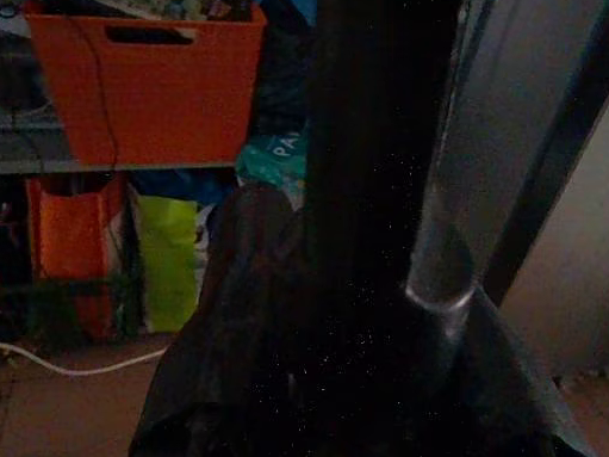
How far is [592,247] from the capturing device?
0.733 meters

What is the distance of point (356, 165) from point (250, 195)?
1.68 inches

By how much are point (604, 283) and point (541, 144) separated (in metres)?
0.295

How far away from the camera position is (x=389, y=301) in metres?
0.054

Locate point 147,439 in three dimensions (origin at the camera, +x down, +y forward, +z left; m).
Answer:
(0.025, 0.056, 0.018)

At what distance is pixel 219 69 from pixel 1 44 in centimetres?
30.2

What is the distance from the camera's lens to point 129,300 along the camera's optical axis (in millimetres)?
854

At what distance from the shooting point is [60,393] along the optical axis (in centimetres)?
86.6

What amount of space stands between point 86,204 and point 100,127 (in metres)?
0.139

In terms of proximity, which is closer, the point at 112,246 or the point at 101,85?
the point at 101,85

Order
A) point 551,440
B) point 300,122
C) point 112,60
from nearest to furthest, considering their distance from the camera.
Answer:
point 551,440 < point 112,60 < point 300,122

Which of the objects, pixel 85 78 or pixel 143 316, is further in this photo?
pixel 143 316

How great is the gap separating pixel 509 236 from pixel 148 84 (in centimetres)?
55.6

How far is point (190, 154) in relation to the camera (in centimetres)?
69.7

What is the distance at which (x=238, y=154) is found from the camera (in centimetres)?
71.7

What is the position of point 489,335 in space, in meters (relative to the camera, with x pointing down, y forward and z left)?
(0.014, 0.063, -0.024)

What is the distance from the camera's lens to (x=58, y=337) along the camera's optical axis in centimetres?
85.0

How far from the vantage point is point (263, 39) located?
0.634 meters

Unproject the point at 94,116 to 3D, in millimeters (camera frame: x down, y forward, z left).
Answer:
(-143, 613, 268)

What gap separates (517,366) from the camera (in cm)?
5.9

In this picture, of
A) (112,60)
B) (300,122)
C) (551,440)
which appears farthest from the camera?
(300,122)
